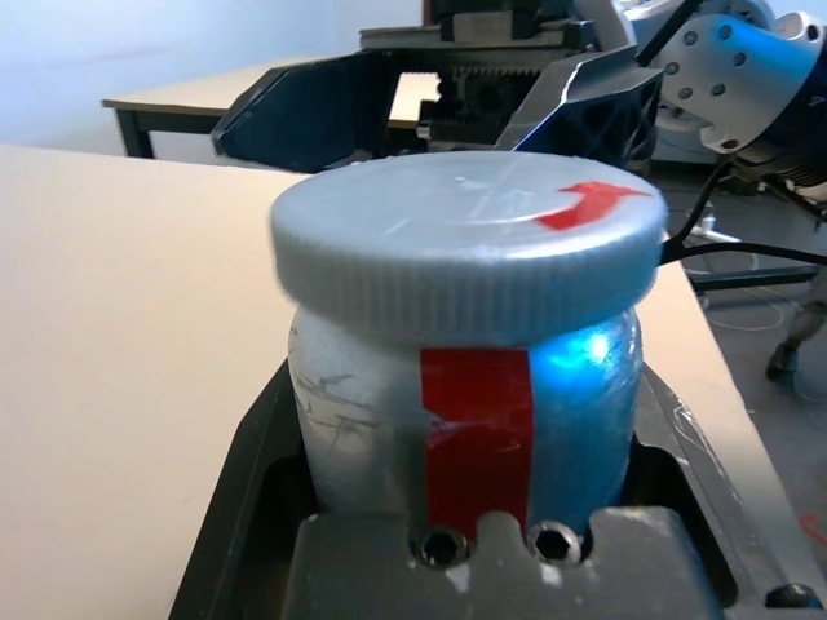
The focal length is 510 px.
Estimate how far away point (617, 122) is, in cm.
13.6
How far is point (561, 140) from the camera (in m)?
0.129
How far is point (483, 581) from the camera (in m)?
0.064
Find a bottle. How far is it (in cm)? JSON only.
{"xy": [477, 428], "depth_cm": 7.4}
